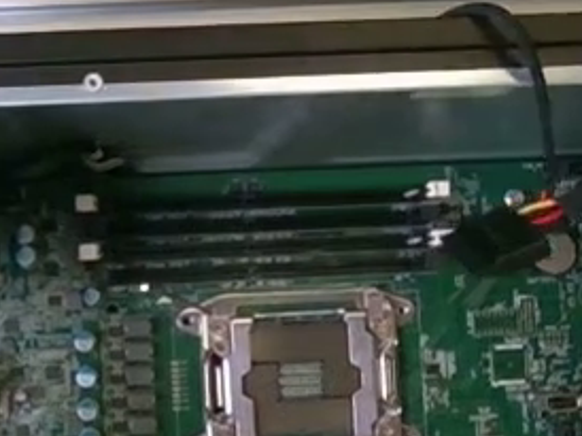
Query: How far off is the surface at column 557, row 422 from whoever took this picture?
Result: About 38.5 cm
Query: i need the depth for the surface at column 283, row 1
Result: About 40.6 cm
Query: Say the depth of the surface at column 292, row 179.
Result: About 37.6 cm
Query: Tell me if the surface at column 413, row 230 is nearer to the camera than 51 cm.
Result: Yes
